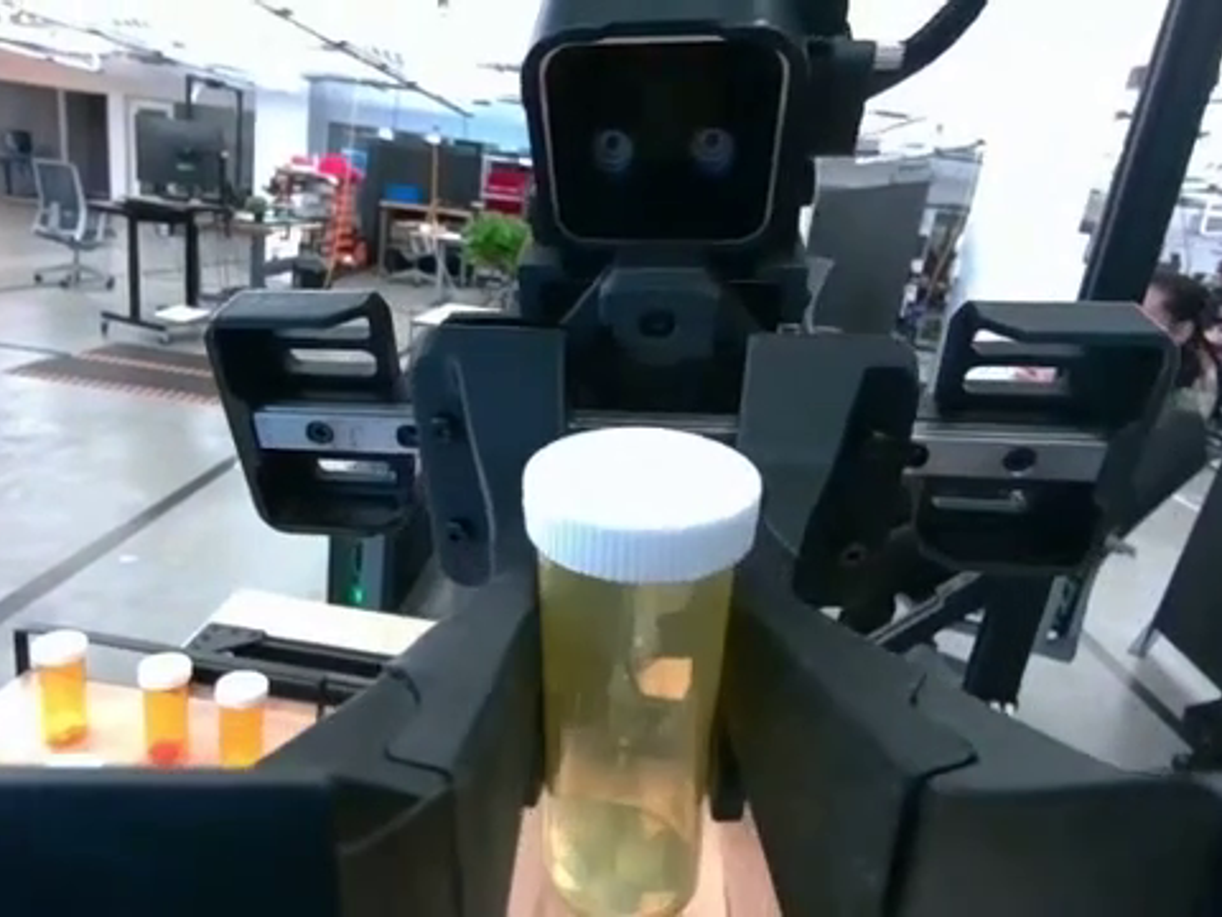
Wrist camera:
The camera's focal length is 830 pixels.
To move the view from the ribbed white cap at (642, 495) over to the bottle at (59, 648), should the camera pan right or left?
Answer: Left.
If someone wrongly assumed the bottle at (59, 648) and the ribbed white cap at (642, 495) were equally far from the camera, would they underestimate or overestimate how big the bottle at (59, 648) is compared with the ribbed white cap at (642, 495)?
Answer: Underestimate.
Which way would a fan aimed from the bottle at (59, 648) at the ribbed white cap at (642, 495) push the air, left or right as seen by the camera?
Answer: Right.
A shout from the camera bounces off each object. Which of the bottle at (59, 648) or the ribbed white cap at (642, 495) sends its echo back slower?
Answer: The bottle.
